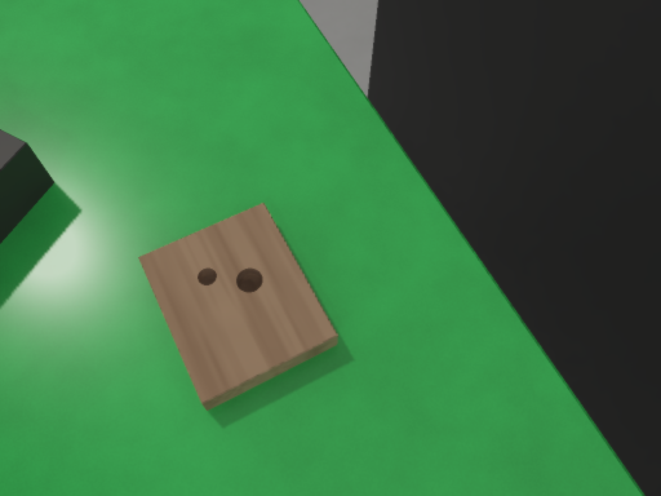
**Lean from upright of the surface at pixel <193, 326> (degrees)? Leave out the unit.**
90

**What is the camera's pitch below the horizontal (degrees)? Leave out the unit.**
63

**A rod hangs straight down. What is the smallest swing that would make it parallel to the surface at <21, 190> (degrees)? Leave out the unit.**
0

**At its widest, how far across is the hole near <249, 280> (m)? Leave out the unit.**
0.01

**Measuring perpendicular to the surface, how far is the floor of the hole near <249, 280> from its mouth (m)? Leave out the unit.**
0.01

